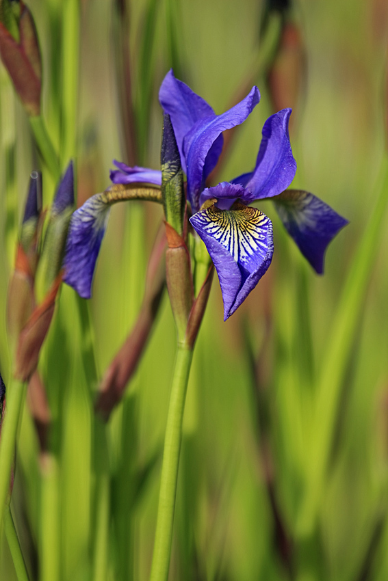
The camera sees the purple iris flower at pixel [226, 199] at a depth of 18.9 cm.
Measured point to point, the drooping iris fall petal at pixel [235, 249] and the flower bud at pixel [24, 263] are 6.4 cm apart.
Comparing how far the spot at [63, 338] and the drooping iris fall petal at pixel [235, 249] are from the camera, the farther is the spot at [63, 338].
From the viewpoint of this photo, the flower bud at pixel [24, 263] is 18.6 cm away.
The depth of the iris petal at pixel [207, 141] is 17.7 cm.
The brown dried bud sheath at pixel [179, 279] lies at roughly 17.3 cm from the camera.
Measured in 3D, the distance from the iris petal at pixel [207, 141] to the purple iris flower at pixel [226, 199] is 2.0 cm.
